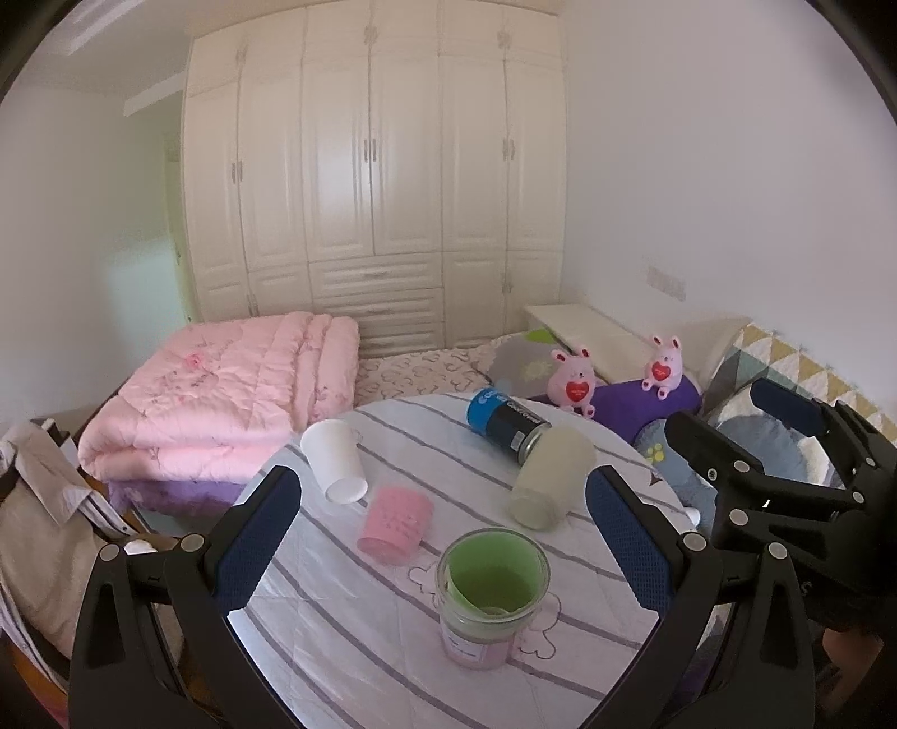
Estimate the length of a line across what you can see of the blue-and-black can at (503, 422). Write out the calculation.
Actual size ≈ 6.0 cm
Endpoints: (491, 440), (518, 402)
Apparent size = sqrt((518 - 491)^2 + (440 - 402)^2) = 47 px
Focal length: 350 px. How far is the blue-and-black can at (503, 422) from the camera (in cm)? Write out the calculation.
Distance from the camera = focal length * actual size / apparent size = 350 * 6.0 / 47 = 44.7 cm
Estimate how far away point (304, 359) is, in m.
1.173
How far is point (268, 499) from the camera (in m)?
0.084
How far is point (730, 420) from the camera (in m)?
0.612
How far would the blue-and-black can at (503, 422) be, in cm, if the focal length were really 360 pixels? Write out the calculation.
Distance from the camera = focal length * actual size / apparent size = 360 * 6.0 / 47 = 46.0 cm
